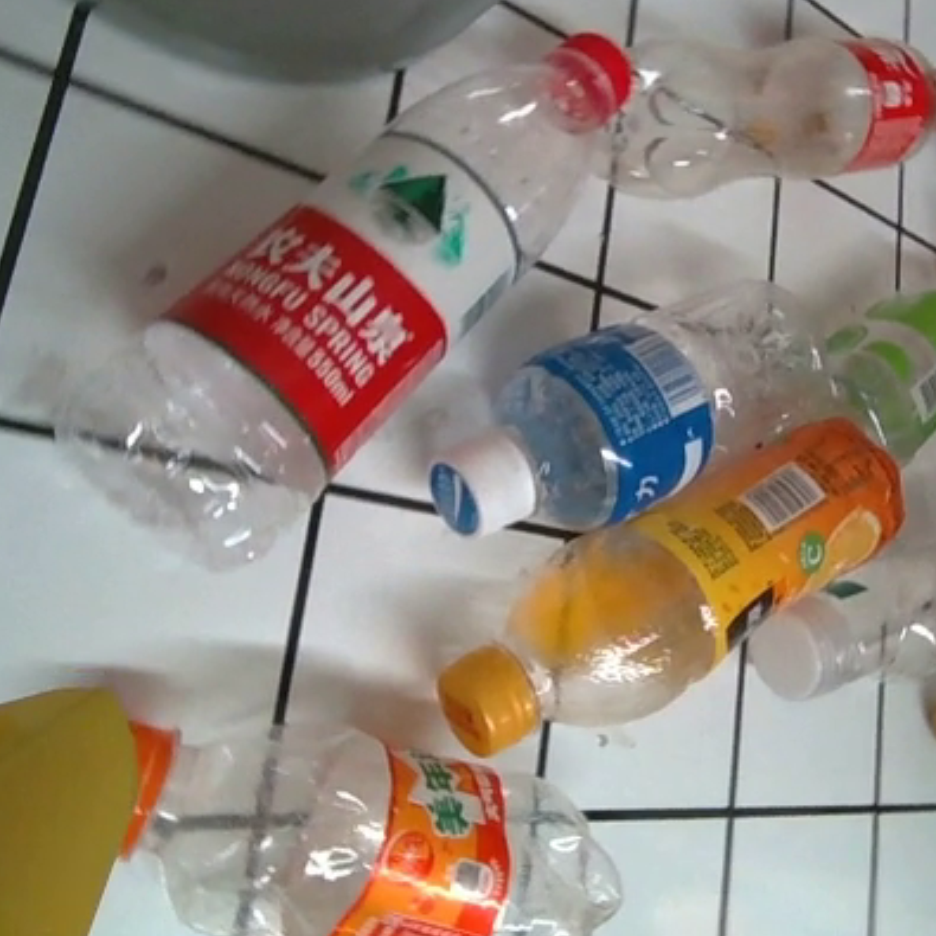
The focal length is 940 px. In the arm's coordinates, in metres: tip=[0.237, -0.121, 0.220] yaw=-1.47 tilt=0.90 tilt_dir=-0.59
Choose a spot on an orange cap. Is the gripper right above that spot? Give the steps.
Orange cap: pixel (491, 707)
Going straight down, the gripper lands at: (107, 633)
Error right in the picture ≈ 0.096 m
Error up in the picture ≈ -0.022 m
Picture right, in the arm's axes = (cos(yaw), sin(yaw)) = (cos(-1.47), sin(-1.47)) = (0.101, -0.995)
Picture up, in the arm's axes = (-sin(yaw), cos(yaw)) = (0.995, 0.101)
Move = error right * picture right + error up * picture up = 0.096 * (0.101, -0.995) + (-0.022) * (0.995, 0.101) = (-0.012, -0.098) m
Target = tip + move = (0.237, -0.121) + (-0.012, -0.098) = (0.225, -0.219) m
Distance to move = sqrt((-0.012)^2 + (-0.098)^2) = 0.099 m
Lined up (within 0.02 m)? 0.099 >= 0.02, so no
